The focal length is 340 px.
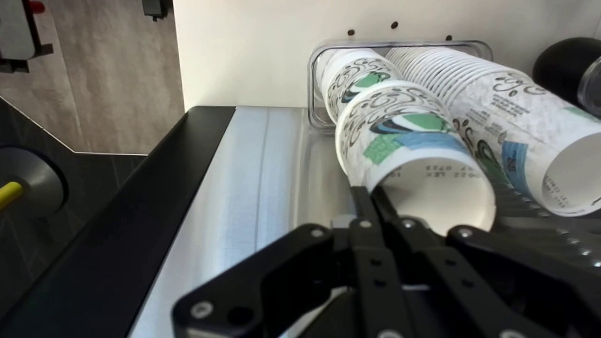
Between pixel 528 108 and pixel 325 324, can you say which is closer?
pixel 325 324

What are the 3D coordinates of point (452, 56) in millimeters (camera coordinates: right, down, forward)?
(153, -117, 353)

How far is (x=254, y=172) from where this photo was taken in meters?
0.348

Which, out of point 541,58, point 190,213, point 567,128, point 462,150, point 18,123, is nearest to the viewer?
point 462,150

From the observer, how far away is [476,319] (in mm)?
74

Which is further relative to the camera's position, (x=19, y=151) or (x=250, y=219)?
(x=19, y=151)

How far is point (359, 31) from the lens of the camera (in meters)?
0.489

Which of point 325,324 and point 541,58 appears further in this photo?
point 541,58

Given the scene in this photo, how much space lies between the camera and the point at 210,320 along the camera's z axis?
8.2cm

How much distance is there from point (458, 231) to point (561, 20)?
54.0 centimetres

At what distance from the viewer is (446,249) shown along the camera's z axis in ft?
0.342

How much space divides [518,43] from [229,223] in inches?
19.57

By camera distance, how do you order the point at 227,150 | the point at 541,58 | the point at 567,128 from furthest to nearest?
the point at 541,58, the point at 227,150, the point at 567,128

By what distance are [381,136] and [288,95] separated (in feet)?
1.210

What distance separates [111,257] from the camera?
0.228m

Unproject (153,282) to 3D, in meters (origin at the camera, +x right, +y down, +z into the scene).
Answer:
(-0.091, 0.068, 0.209)

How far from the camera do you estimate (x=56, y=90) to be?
1424mm

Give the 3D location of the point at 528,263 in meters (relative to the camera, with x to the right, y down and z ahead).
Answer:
(0.068, 0.028, 0.104)

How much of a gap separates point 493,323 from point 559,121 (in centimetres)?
20.0

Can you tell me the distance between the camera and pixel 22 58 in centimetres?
49.8

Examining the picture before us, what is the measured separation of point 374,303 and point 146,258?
19.2 cm

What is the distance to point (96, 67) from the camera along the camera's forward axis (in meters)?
1.384

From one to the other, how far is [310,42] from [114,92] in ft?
4.054
